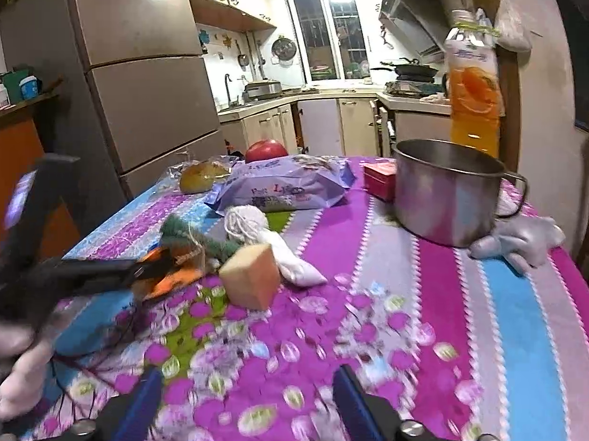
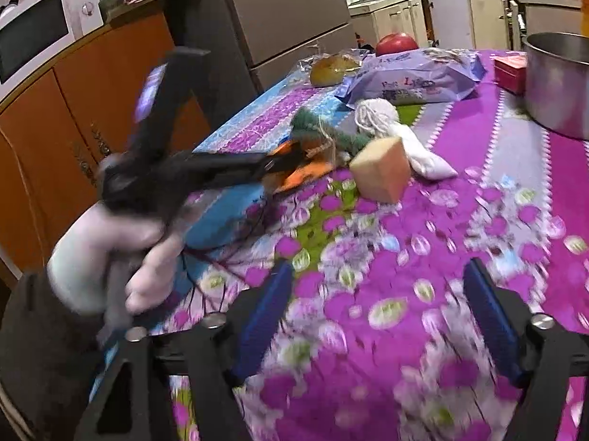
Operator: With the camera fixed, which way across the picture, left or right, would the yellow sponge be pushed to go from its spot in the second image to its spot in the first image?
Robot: left
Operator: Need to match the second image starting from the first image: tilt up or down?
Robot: down
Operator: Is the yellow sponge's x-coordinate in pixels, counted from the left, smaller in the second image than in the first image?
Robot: no
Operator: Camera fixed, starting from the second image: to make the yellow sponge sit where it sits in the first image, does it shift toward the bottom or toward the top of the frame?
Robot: toward the bottom
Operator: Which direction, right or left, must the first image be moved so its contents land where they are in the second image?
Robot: right
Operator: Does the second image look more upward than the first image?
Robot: no
